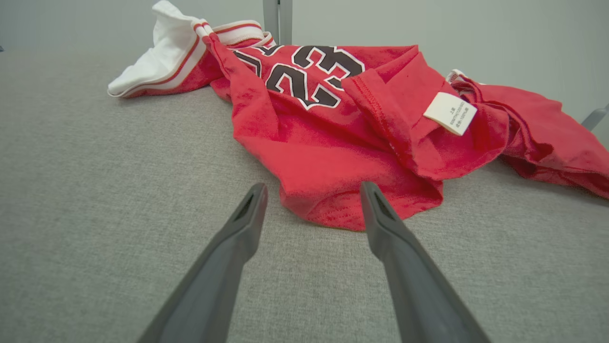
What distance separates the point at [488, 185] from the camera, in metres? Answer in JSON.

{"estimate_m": 0.200}

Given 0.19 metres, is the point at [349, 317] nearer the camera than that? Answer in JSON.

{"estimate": true}

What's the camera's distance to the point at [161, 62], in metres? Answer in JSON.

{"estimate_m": 0.250}

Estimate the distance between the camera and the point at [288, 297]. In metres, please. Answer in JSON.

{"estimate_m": 0.136}

